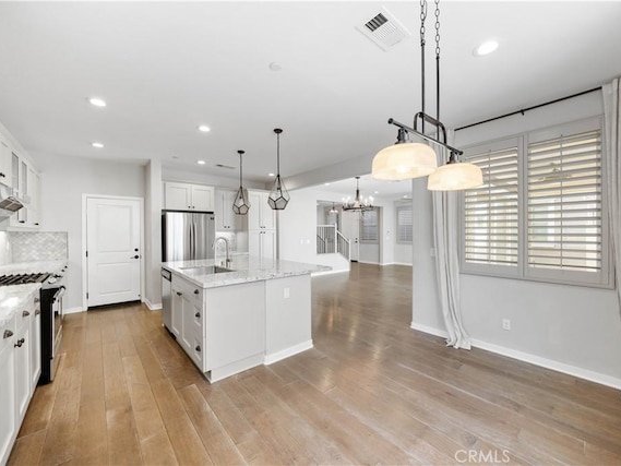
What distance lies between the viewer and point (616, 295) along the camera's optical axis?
2433mm

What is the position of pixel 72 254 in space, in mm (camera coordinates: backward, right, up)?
(-4600, -4023, -369)

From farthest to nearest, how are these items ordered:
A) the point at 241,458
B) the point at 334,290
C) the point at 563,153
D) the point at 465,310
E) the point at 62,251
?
the point at 334,290 > the point at 62,251 > the point at 465,310 > the point at 563,153 > the point at 241,458

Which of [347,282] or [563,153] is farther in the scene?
[347,282]

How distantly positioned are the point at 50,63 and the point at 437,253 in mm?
4119

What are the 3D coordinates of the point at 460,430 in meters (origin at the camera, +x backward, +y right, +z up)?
(-1.91, 1.03, -1.36)

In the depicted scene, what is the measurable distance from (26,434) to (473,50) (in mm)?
4060

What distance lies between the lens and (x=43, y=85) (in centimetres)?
236

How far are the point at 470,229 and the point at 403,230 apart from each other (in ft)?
25.4

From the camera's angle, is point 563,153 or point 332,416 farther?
point 563,153

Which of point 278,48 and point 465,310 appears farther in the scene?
point 465,310

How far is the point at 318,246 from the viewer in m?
8.82

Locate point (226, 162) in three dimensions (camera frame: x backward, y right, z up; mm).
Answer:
(-5020, -1542, 1301)

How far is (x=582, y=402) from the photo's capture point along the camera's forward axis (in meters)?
2.22

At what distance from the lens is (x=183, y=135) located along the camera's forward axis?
3.68m

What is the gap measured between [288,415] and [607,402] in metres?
2.55

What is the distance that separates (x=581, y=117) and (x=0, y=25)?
4.55 m

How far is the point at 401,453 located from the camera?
5.58ft

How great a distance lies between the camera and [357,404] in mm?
2186

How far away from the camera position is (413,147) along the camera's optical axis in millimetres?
1289

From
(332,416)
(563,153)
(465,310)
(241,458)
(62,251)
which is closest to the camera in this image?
(241,458)

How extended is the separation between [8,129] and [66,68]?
7.09 ft

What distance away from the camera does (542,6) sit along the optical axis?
5.18ft
